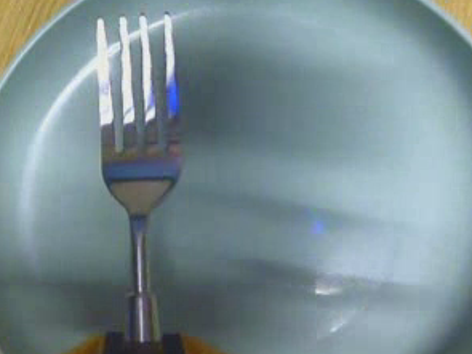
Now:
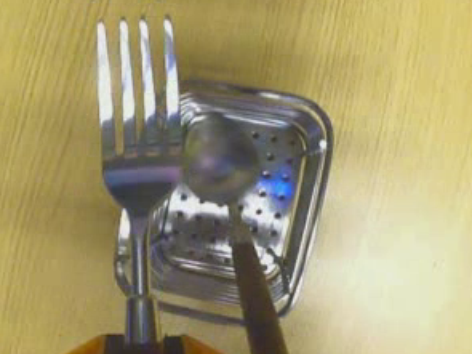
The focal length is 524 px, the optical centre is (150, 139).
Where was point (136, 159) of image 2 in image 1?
moved
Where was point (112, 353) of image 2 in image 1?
on the gripper
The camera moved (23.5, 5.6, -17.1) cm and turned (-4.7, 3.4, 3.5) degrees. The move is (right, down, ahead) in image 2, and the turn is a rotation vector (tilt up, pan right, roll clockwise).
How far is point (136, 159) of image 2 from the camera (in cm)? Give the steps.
Same point in image 1: it moved, so can't triangulate
Depth ~ 15.4 cm
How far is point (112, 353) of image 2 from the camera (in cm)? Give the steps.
Same point in image 1: it moves with the camera, so can't triangulate
Depth ~ 12.8 cm
